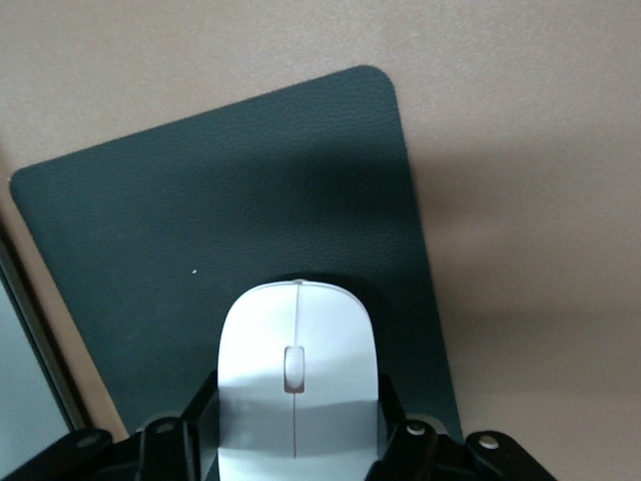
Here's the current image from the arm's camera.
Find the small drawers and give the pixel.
I'd need a view that shows the small drawers, and this one doesn't.
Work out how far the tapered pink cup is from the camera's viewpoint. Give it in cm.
I don't see a tapered pink cup.
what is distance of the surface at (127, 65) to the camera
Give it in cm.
Roughly 13.6 cm.
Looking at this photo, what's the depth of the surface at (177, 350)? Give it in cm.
Roughly 17.1 cm.
